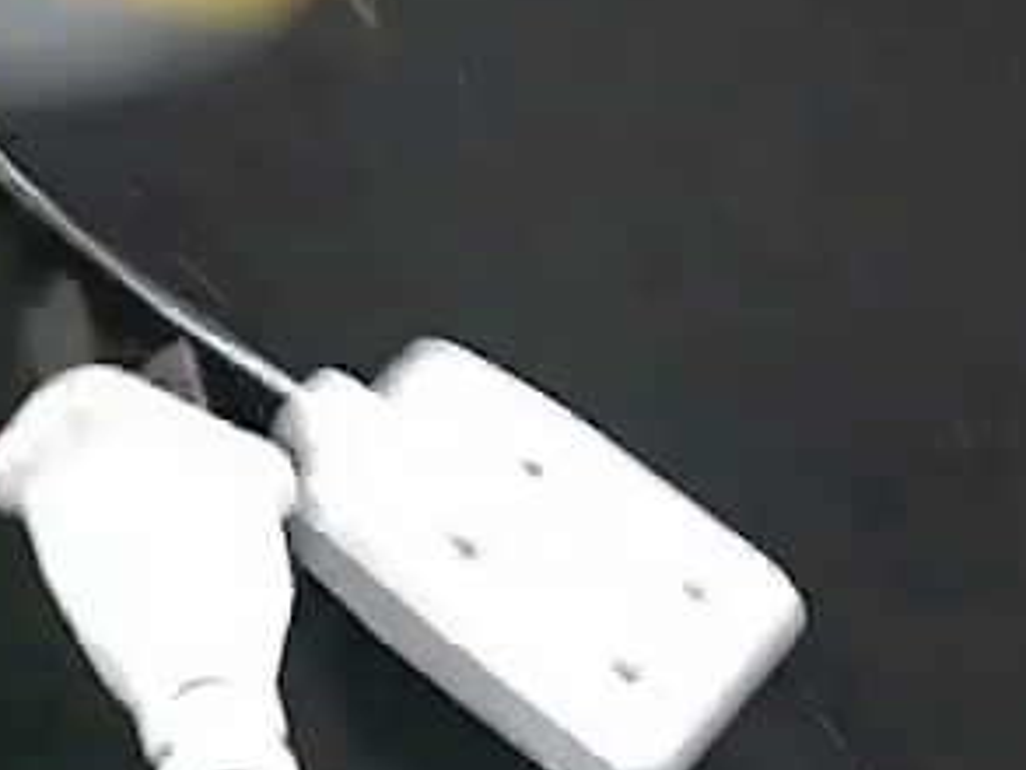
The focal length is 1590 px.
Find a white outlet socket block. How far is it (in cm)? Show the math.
Pixel: (484, 530)
Endpoints: (304, 385), (727, 720)
Apparent size = sqrt((727 - 304)**2 + (720 - 385)**2) = 540 px
Real size ~ 6.0 cm
Depth = focal length * real size / apparent size = 1590 * 6.0 / 540 = 17.7 cm
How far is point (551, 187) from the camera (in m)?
0.20
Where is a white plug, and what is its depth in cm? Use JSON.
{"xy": [148, 502], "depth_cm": 13.4}
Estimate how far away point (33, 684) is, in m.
0.18
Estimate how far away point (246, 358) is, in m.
0.19
